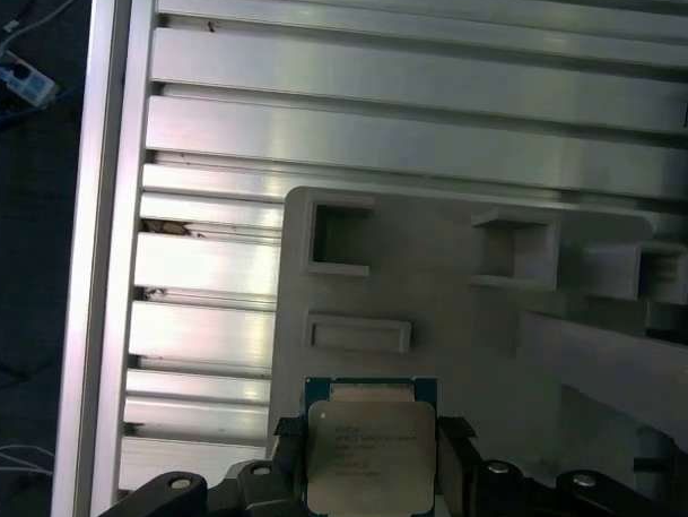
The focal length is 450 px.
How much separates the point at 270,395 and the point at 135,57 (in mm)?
209

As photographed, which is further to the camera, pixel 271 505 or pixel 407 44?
pixel 407 44

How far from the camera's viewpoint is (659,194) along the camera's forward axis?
267mm

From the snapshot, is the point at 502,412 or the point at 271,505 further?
the point at 502,412

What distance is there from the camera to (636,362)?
0.510ft

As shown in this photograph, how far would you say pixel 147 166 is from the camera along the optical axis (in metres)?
0.257

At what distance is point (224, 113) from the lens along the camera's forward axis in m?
0.258

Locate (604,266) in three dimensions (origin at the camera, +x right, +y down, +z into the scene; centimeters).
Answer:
(14.2, 0.4, 24.1)

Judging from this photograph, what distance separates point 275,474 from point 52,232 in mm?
1173

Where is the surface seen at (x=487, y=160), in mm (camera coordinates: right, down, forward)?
(85, -58, 264)

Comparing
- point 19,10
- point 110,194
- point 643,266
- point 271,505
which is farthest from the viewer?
point 19,10

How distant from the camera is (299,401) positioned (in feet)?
0.825

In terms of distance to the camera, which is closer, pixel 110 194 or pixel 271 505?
pixel 271 505

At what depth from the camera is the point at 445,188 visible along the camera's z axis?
26.4 cm

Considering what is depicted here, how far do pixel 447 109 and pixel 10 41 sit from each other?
3.983ft

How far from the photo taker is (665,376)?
0.139m

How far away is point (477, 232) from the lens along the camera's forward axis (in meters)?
0.256

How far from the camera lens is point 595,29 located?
26.6 centimetres

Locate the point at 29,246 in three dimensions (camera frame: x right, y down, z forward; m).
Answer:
(-0.748, -0.030, 1.053)

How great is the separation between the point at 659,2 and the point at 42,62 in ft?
4.051

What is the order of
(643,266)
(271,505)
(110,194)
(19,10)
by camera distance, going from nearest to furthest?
(271,505) → (643,266) → (110,194) → (19,10)

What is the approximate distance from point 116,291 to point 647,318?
12.45 inches

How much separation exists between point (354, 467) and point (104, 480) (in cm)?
19.2
